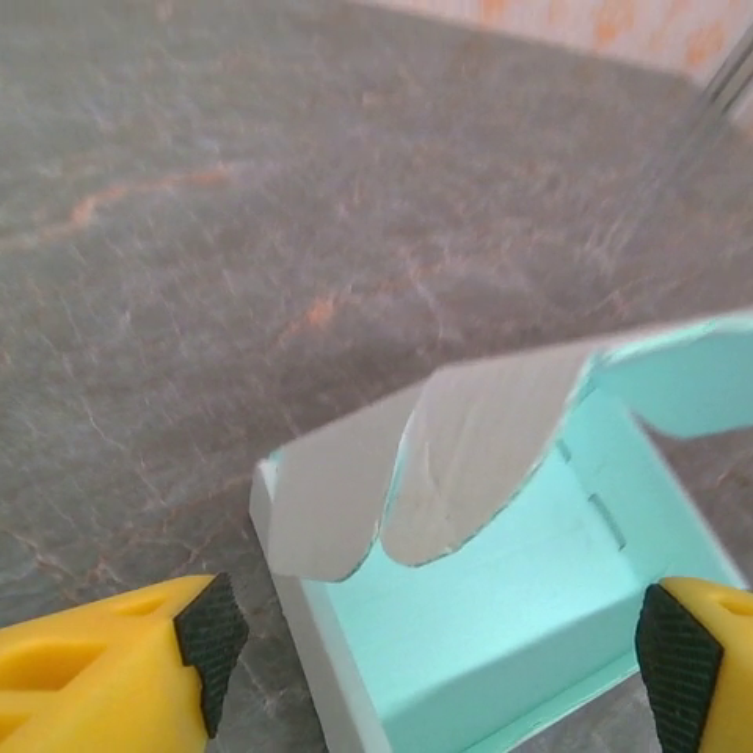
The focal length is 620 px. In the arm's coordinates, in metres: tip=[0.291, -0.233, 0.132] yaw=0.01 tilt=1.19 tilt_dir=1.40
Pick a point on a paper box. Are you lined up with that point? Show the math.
Paper box: at (416, 620)
Spot straight below the gripper: (279, 743)
Offset right in the image ~ 0.042 m
Offset up in the image ~ 0.041 m
Image right, in the arm's axes = (cos(yaw), sin(yaw)) = (cos(0.01), sin(0.01)) = (1.000, 0.010)
Image up, in the arm's axes = (-sin(yaw), cos(yaw)) = (-0.010, 1.000)
Move = offset right * image right + offset up * image up = 0.042 * (1.000, 0.010) + 0.041 * (-0.010, 1.000) = (0.042, 0.041) m
New position = tip + move = (0.291, -0.233) + (0.042, 0.041) = (0.333, -0.192) m
Length of the move = sqrt(0.042**2 + 0.041**2) = 0.059 m
Lined up (within 0.02 m)? 0.059 >= 0.02, so no
